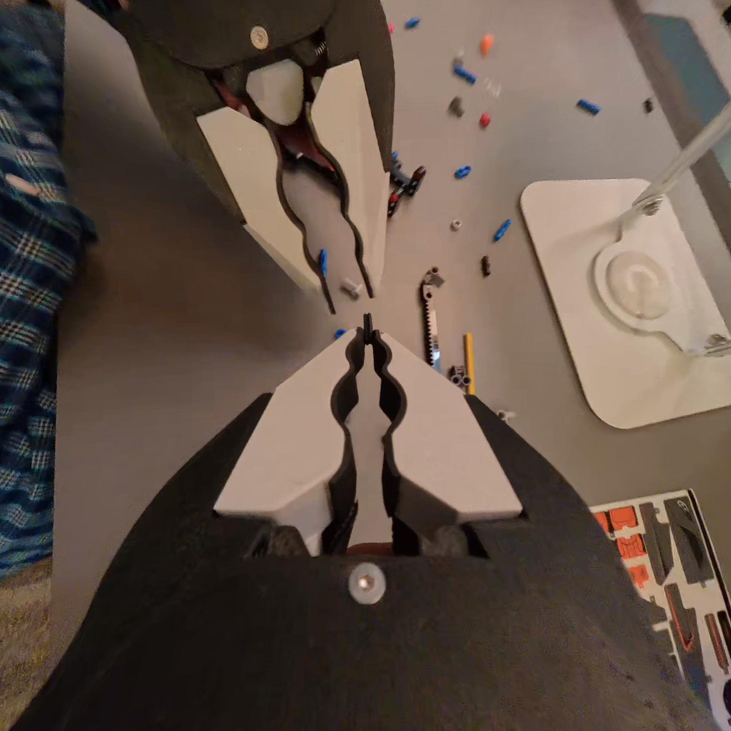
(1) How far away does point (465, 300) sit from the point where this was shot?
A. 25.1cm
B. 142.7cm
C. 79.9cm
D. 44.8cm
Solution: A.
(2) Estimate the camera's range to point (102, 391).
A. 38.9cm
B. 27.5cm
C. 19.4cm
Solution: C.
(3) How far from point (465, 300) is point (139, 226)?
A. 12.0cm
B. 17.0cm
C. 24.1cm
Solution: C.
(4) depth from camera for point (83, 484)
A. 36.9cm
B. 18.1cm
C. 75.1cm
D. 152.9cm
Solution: B.
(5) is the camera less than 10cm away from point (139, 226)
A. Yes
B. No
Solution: B.
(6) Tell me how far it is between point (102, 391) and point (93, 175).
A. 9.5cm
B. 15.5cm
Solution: B.
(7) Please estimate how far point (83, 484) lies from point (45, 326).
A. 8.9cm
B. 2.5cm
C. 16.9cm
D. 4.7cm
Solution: A.
